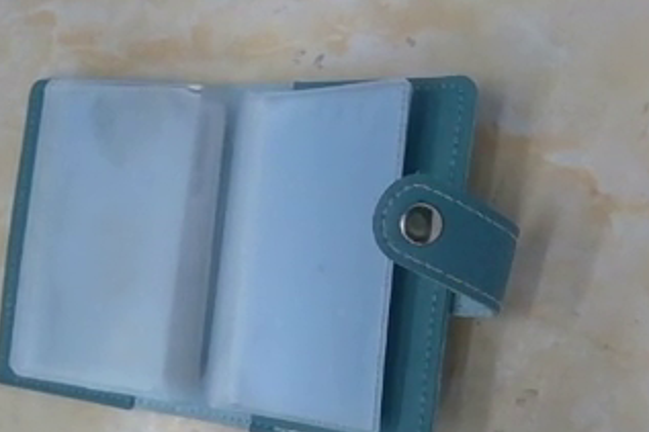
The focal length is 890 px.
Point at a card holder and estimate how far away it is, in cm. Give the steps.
Location: (256, 242)
Endpoints: (231, 424), (287, 85)
Span in pixels = √((287 − 231)² + (424 − 85)²) = 344 px
True span ≈ 10.0 cm
Distance = focal length × true span / span in pixels = 890 × 10.0 / 344 = 25.9 cm
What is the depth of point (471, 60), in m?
0.249
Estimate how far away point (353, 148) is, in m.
0.239
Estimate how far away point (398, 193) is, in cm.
20.4
